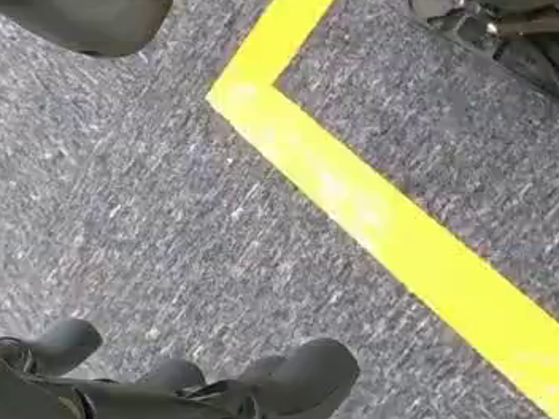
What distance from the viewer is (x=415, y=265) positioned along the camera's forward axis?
0.630m

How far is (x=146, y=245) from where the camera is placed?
76.7 centimetres

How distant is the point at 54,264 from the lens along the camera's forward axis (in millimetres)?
826

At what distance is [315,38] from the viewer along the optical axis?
0.700 metres

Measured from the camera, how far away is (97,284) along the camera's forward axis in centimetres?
79.2

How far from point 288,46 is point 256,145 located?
0.106 m

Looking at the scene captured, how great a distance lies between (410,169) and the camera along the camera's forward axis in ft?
2.105

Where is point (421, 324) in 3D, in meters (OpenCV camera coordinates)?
(0.119, 0.100, 0.624)

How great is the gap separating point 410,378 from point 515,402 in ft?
0.276

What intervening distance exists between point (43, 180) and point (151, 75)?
0.202 m

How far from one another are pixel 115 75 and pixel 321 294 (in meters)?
0.371

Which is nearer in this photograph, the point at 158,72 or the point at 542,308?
the point at 542,308

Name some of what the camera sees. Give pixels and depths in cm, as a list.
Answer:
- floor (389, 386): 63.0 cm

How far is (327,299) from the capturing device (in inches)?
26.13

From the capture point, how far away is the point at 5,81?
0.901 m

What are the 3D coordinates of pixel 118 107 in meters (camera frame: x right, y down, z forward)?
(-0.196, -0.123, 0.807)

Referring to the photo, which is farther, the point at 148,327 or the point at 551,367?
the point at 148,327
